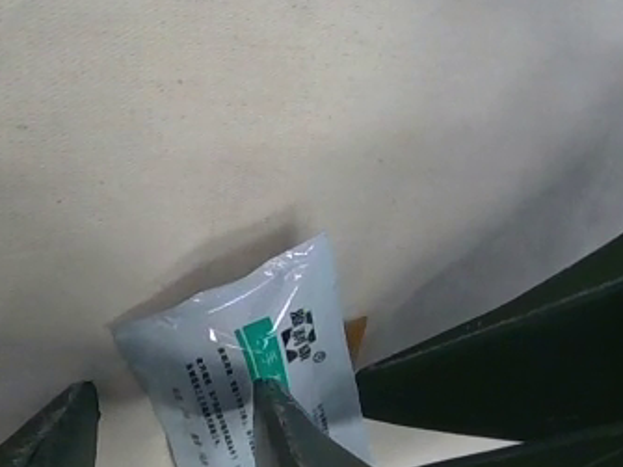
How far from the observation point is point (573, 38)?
19.3 cm

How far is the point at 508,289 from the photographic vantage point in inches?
8.55

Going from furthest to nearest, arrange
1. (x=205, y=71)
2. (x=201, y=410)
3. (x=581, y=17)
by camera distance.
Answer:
(x=581, y=17) → (x=201, y=410) → (x=205, y=71)

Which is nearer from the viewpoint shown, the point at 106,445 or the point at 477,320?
the point at 106,445

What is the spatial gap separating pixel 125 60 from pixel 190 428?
83mm

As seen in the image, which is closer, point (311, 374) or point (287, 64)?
point (287, 64)

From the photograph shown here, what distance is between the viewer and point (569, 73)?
0.197 metres

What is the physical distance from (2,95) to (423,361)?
107 mm

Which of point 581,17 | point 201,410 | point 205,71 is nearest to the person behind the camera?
point 205,71

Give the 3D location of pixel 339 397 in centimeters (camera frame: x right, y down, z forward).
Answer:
(0.6, 3.9, 17.3)

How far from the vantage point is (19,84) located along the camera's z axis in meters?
0.113

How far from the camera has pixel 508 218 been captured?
0.205m

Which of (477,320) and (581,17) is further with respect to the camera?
(581,17)

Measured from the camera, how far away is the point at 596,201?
8.97 inches

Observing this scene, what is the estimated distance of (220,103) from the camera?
13.7 centimetres

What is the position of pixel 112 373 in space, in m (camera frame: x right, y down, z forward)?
(-0.041, 0.028, 0.143)

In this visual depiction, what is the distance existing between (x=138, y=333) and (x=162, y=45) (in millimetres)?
57

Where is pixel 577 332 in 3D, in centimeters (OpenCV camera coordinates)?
(5.6, 2.1, 16.1)

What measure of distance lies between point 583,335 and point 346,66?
0.249ft

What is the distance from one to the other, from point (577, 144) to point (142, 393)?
5.40 inches

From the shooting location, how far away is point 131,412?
0.491 feet

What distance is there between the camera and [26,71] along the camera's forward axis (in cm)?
11.3
